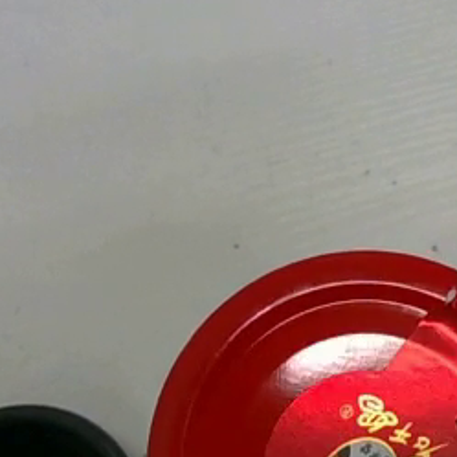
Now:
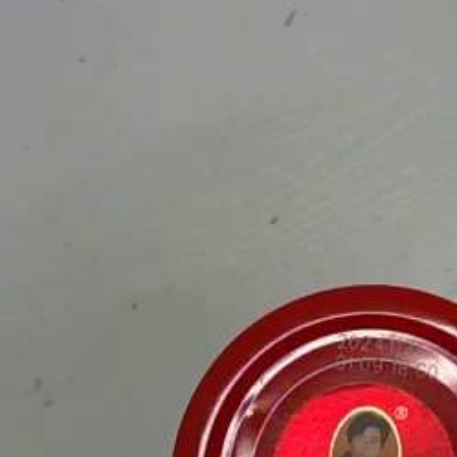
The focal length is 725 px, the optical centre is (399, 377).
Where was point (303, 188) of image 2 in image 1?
out of view
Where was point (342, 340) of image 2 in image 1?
moved
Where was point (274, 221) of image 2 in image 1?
out of view
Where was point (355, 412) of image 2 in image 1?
moved
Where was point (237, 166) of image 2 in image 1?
out of view
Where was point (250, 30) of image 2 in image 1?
out of view
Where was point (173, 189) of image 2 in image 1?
out of view
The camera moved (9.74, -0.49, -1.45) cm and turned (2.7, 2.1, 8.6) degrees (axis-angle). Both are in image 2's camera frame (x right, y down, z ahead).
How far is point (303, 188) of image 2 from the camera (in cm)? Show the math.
Match in image 1: out of view, so can't triangulate
Estimated depth ≈ 28.1 cm
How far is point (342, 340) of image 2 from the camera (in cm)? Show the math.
Match in image 1: it moved, so can't triangulate
Estimated depth ≈ 12.1 cm
